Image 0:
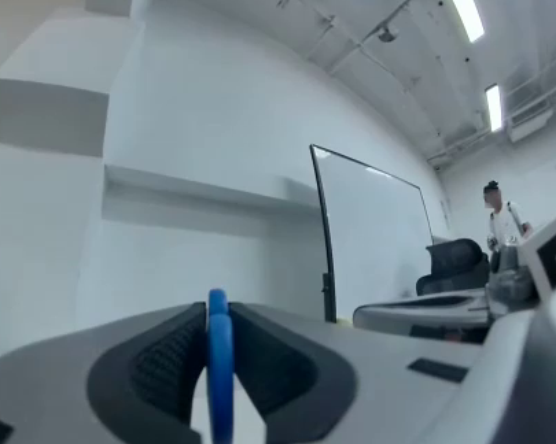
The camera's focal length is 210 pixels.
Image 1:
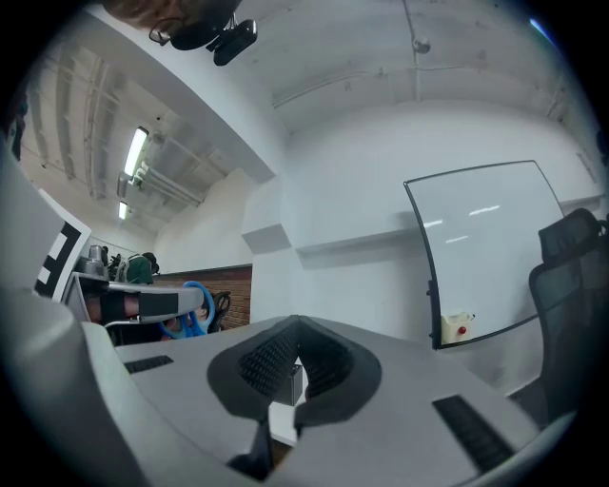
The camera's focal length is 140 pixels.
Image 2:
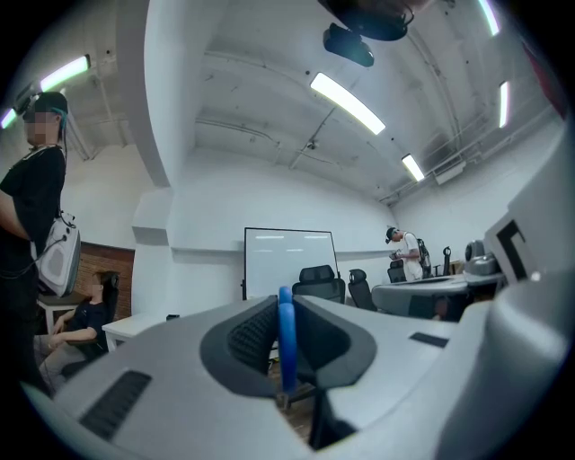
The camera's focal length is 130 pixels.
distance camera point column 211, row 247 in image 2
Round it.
About 140 centimetres from the camera.
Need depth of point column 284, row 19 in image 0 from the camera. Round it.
Roughly 136 centimetres.
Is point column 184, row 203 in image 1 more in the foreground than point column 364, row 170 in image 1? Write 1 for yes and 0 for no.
0
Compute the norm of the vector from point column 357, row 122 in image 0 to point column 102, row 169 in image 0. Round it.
I get 214 centimetres.
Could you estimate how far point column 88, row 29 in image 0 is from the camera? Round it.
Estimated at 35 centimetres.
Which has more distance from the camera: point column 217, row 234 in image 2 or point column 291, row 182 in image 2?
The more distant is point column 291, row 182 in image 2.
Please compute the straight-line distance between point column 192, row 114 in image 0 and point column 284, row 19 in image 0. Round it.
I'd say 150 centimetres.
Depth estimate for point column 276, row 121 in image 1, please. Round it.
Close to 139 centimetres.
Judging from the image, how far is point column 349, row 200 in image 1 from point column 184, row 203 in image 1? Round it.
It's about 364 centimetres.
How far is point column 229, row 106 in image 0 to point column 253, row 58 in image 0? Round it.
~64 centimetres
